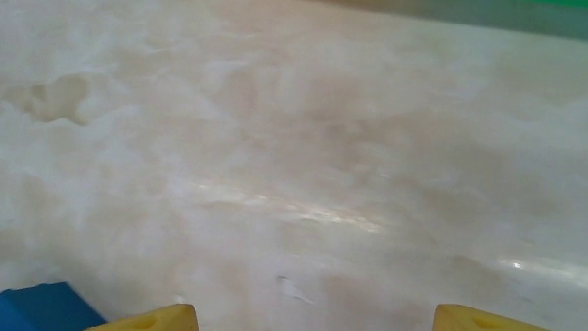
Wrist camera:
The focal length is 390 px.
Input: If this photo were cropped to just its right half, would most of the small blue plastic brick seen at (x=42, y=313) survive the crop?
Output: No
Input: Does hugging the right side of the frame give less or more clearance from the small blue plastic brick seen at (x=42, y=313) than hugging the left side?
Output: More
